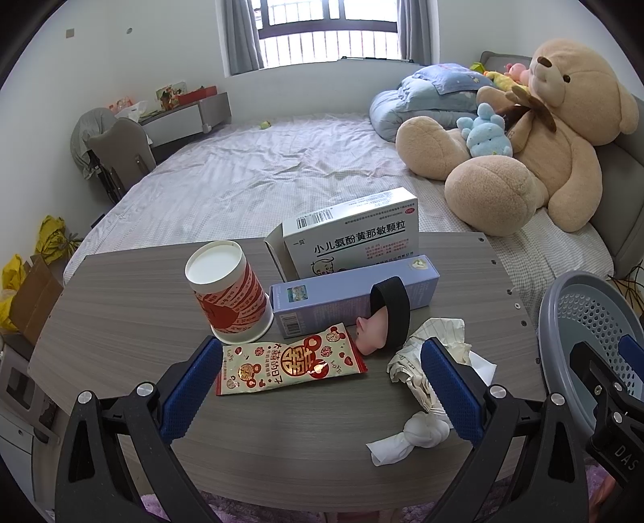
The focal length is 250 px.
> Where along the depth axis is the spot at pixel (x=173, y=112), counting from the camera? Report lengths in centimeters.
~103.3 centimeters
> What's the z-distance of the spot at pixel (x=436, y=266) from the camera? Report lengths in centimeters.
~27.4 centimeters
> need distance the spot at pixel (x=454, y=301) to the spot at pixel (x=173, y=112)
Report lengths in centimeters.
~160.7 centimeters
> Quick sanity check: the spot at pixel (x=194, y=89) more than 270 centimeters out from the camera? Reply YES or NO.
NO
